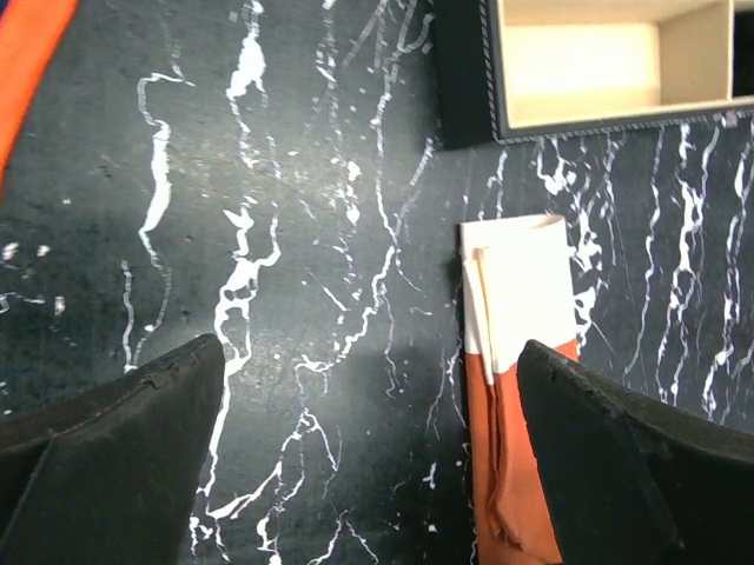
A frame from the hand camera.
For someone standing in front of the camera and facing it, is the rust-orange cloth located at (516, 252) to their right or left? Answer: Left
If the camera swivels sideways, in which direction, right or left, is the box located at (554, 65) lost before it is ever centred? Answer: Left
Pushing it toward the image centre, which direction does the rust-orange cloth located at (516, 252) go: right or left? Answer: Left
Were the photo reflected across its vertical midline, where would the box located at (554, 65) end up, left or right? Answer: Left
